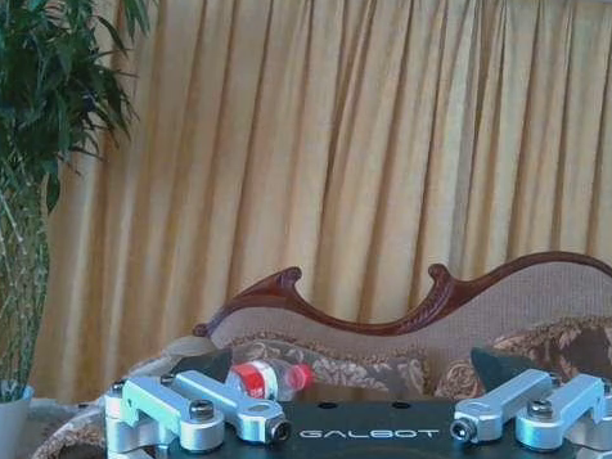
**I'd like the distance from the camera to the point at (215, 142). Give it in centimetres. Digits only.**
247.3

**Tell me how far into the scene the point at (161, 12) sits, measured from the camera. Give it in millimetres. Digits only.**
2479

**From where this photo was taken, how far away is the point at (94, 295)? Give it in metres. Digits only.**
2.454

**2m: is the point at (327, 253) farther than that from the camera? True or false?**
True.

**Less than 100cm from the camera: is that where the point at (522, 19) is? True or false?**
False.

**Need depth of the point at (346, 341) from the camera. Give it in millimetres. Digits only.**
1845

